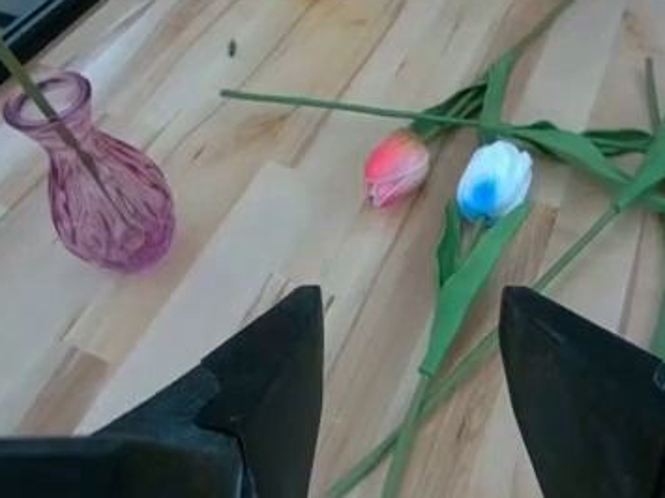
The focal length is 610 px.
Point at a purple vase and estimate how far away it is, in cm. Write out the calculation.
Pixel: (107, 184)
Opposite edges: (50, 74), (140, 267)
Size in the image = sqrt((140 - 50)^2 + (267 - 74)^2) = 213 px
Real size ≈ 10.5 cm
Depth = focal length * real size / size in the image = 610 * 10.5 / 213 = 30.1 cm
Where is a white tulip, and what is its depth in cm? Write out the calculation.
Pixel: (497, 175)
Opposite edges: (494, 143), (494, 219)
Size in the image = 219 - 143 = 76 px
Real size ≈ 4.2 cm
Depth = focal length * real size / size in the image = 610 * 4.2 / 76 = 33.7 cm
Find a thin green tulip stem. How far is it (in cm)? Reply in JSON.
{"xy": [411, 424], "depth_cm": 27.4}
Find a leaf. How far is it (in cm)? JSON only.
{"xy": [465, 283], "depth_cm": 29.8}
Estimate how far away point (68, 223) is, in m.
0.30
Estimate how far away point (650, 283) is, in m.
0.31
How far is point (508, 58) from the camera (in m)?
0.42
